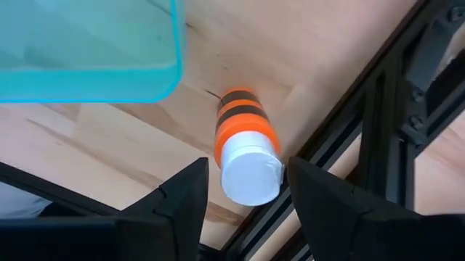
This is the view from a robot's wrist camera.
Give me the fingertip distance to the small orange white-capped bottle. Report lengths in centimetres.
1.8
